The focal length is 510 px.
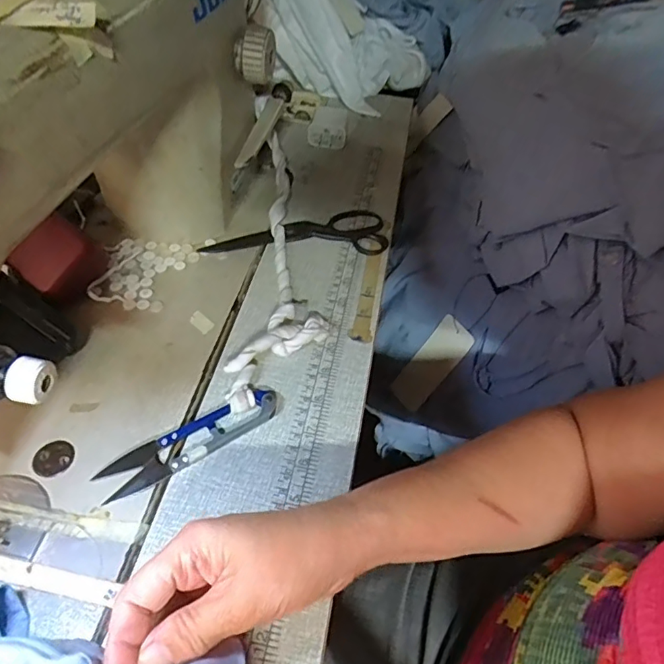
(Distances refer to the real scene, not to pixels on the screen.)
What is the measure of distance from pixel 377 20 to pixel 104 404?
0.622m

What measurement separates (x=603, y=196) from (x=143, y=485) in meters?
0.459

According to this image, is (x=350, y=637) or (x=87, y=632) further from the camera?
(x=350, y=637)

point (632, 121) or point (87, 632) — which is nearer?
point (87, 632)

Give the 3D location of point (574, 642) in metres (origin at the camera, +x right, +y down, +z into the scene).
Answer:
(0.136, 0.175, 0.287)

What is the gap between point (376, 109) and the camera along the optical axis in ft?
2.135

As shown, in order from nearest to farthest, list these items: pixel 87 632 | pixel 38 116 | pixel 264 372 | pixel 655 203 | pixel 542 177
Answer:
pixel 38 116 < pixel 87 632 < pixel 264 372 < pixel 655 203 < pixel 542 177

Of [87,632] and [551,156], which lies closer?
[87,632]

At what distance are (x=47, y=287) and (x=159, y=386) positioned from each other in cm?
12.4

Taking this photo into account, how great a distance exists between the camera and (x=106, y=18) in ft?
0.870

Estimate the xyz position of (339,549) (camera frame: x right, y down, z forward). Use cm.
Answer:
(0.4, 10.3, 24.3)

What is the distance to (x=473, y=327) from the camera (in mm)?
564

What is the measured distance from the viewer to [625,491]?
0.310 m

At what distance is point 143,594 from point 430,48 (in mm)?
779

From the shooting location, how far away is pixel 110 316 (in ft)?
1.323

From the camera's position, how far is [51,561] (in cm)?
28.6

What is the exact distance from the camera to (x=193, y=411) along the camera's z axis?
356mm

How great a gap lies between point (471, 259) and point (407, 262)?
0.073 metres

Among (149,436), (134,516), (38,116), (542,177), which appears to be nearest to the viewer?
(38,116)

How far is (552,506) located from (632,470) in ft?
0.166

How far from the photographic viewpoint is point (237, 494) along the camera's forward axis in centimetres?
31.7

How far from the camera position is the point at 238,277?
17.34 inches

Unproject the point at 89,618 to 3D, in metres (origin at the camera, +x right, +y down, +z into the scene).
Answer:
(-0.128, 0.151, 0.269)
